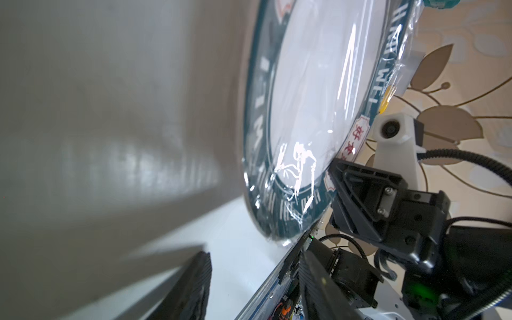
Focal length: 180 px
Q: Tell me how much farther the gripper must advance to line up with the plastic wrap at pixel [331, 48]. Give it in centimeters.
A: 4.4
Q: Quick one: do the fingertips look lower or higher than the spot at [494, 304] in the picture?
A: Higher.
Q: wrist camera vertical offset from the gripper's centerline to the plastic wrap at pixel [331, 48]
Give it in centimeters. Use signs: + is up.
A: +9.4
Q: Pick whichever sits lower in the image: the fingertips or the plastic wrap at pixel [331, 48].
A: The fingertips.
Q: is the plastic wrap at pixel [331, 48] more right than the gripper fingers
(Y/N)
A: Y.
